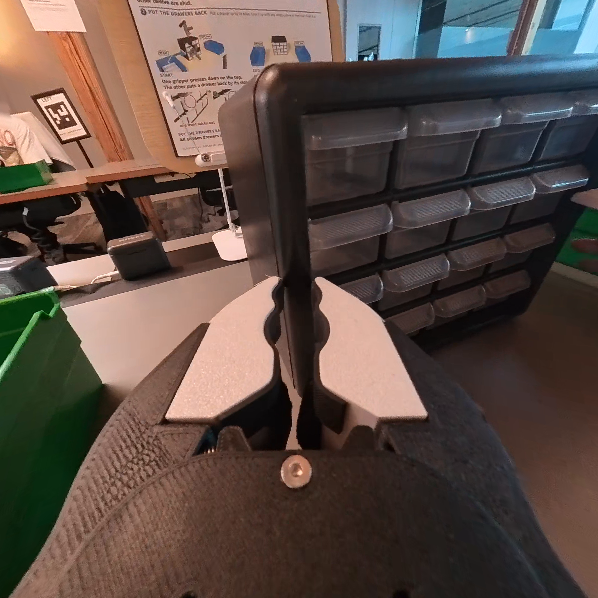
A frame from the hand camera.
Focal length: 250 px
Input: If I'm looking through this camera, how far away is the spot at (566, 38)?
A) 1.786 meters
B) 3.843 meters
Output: B)
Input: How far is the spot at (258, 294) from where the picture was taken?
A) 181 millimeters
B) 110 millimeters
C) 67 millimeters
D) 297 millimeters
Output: B)
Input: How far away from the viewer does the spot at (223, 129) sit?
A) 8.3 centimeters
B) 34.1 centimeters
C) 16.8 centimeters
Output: C)
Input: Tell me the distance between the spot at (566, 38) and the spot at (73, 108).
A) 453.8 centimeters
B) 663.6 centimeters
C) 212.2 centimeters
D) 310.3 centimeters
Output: B)
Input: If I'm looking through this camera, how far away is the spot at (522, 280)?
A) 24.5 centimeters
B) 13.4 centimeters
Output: A)
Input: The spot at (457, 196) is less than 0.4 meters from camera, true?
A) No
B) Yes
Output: B)
